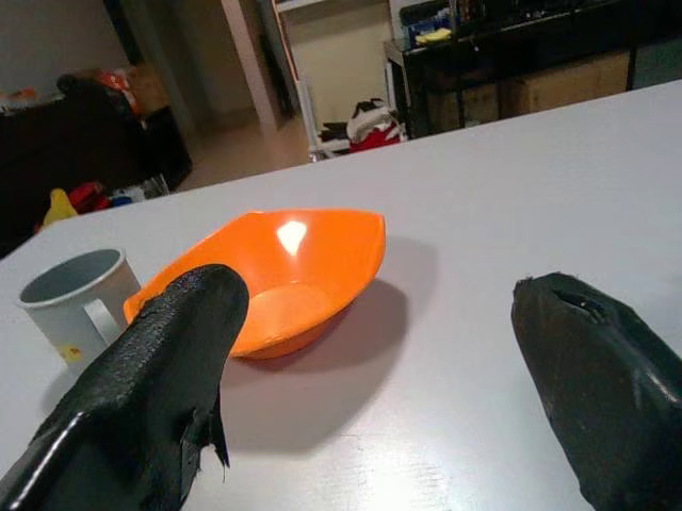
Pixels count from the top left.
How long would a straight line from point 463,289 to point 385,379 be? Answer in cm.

approx. 10.4cm

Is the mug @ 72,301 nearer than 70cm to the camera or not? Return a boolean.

true

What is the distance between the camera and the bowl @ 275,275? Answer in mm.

approx. 384mm

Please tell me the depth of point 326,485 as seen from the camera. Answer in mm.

approx. 221mm

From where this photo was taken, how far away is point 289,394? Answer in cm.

approx. 27.9cm

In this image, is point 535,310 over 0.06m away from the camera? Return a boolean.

true

